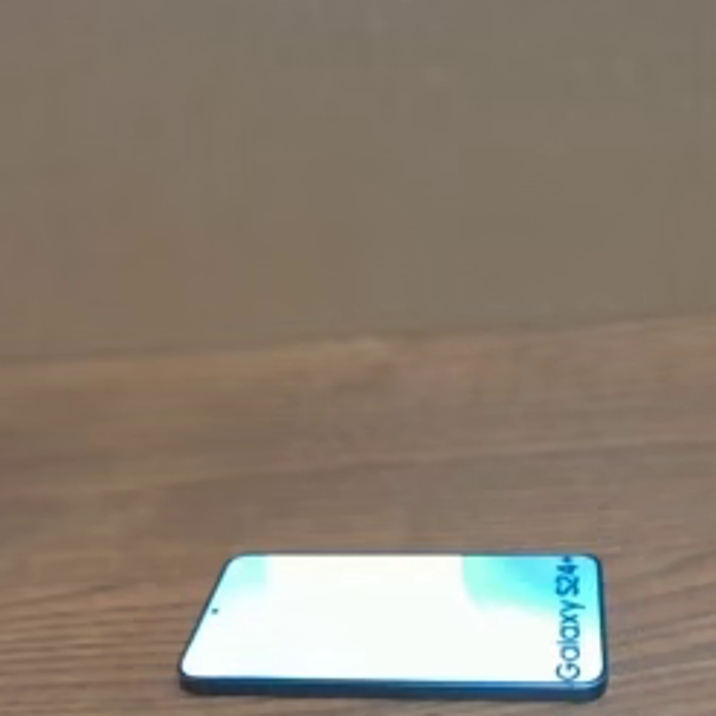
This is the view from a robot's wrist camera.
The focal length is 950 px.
1. Measure longest side of the phone.
Approximately 160 mm.
2. depth of the phone
Approximately 369 mm.
